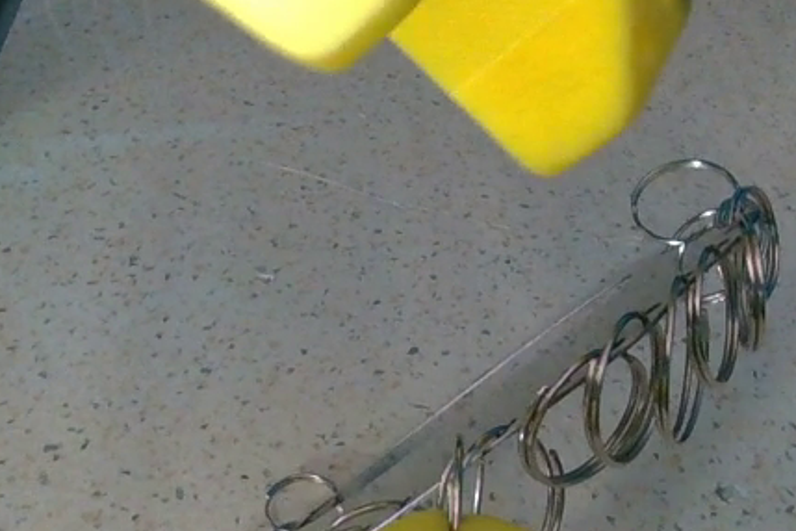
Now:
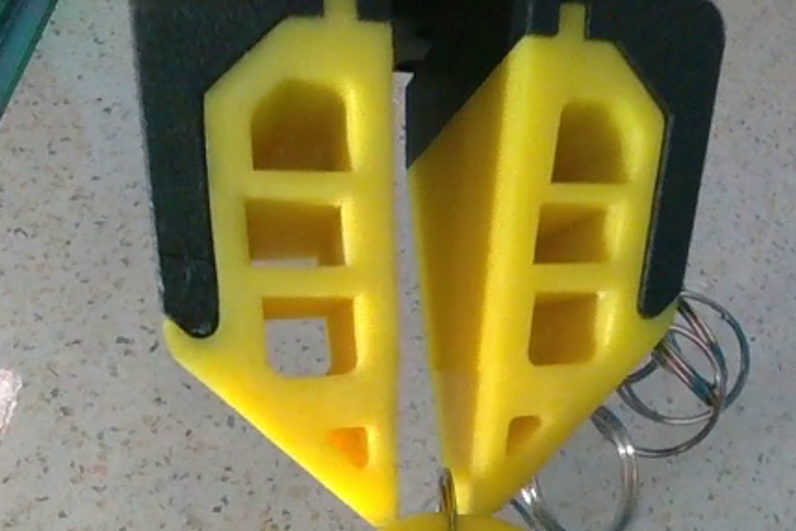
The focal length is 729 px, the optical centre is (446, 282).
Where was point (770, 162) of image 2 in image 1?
[669, 122]
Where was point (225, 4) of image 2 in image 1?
moved
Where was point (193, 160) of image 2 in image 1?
moved
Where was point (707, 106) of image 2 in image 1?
moved
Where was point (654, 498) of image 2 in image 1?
[656, 444]
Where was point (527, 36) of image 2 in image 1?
out of view
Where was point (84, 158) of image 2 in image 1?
out of view
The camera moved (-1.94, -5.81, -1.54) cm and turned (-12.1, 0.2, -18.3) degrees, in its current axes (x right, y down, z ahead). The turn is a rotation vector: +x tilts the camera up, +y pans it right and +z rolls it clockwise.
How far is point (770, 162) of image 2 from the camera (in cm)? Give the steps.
Same point in image 1: (669, 122)
Lens distortion: small
Without the rotation = (669, 122) rotated by (12.1, -0.2, 18.3) degrees = (746, 39)
Parallax in y = 39 − 162 = -123 px
Pixels from centre = 39 − 282 = -243 px
Depth = (focal length × move down − pixels from centre × move ahead) / parallax = (729 × (-5.81) − (-243) × (-1.54)) / (-123) = (-4235.49 − 374.22) / (-123) = -4609.71 / (-123) = 37.5 cm
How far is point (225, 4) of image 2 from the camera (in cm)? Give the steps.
Same point in image 1: it moved, so can't triangulate
Estimated depth ≈ 7.2 cm
